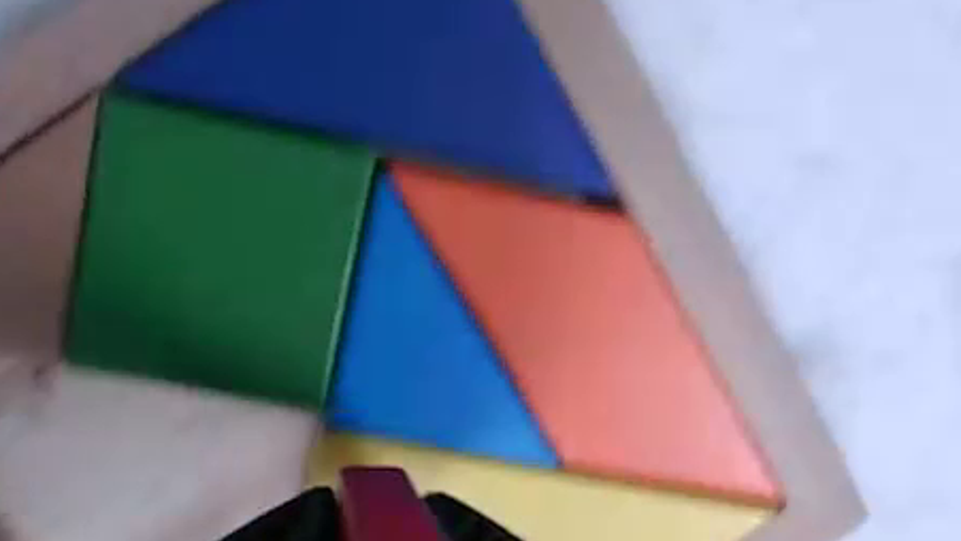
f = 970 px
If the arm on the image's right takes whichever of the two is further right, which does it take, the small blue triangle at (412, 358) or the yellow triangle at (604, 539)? The yellow triangle.
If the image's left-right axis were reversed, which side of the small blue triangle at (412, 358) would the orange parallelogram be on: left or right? Left.
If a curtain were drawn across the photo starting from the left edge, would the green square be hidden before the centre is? Yes.
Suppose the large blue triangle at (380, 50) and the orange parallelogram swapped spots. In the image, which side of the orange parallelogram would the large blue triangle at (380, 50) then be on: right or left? Right.
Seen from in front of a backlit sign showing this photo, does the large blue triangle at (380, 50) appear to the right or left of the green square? Right.
